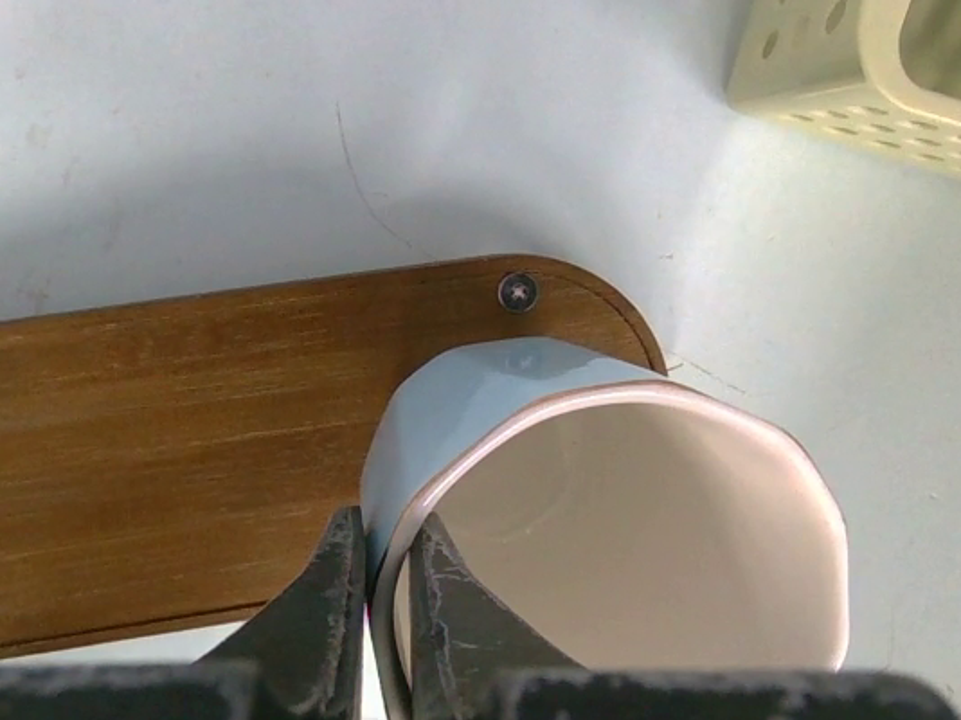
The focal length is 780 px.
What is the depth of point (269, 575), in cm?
24.0
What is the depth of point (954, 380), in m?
0.281
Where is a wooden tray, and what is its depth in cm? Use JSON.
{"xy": [58, 481], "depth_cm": 22.4}
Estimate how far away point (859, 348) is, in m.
0.273
